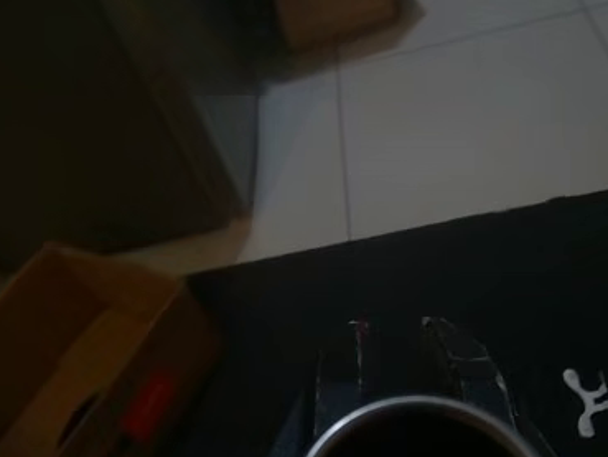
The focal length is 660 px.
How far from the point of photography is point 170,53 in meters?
1.042

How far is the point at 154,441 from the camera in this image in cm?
97.4

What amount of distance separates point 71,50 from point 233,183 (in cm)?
33.9

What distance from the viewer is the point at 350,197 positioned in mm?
1236

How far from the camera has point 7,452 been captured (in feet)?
3.598

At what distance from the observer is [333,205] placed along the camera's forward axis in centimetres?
123.4

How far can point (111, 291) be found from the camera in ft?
3.798

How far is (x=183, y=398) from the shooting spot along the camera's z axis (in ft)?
3.300

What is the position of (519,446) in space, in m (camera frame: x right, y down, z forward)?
(0.020, 0.020, 0.058)

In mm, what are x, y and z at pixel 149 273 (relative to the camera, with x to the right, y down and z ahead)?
(-230, 68, 1003)

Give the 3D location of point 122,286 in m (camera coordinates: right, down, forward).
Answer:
(-0.295, 0.097, 1.100)

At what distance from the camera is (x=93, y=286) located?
1.176 m

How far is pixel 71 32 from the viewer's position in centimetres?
98.9
